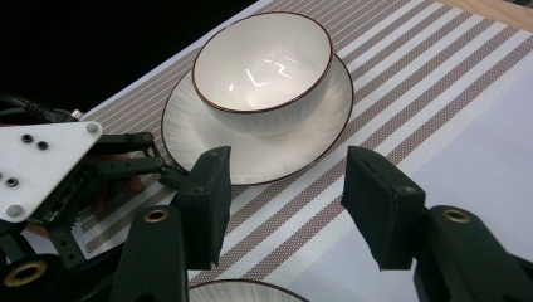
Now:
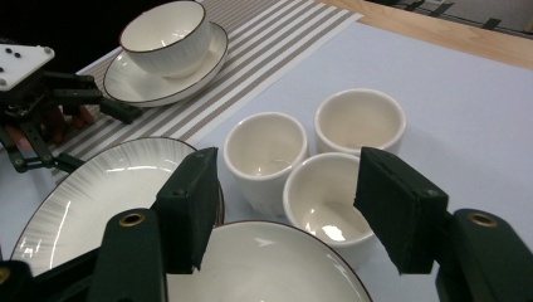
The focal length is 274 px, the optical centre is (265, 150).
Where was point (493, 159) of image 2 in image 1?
out of view
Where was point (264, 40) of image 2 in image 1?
[394, 74]
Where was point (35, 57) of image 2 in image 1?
[74, 143]
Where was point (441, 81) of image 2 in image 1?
out of view
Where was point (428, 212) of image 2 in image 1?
on the gripper
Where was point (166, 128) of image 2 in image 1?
[258, 221]
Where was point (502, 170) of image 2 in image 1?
out of view
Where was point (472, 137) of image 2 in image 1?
out of view
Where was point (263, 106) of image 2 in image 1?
hidden
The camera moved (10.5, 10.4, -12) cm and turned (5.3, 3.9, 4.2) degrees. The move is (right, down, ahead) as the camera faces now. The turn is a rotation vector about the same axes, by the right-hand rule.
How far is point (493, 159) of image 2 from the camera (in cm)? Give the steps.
In image 1: out of view, so can't triangulate
Depth ≈ 22.9 cm
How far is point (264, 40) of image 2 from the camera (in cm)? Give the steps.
In image 1: (394, 74)
Lens distortion: small
Corrected for the turn = (394, 74) rotated by (-5.3, -3.9, -4.2) degrees = (365, 94)
Disparity in x = 365 - 264 = 101 px
Pixels from centre = 365 - 265 = 100 px
Depth = (focal length × move right - pixels from centre × move ahead) / disparity = (274 × 10.5 - 100 × (-12)) / 101 = (2877 - (-1200)) / 101 = 4077 / 101 = 40.4 cm
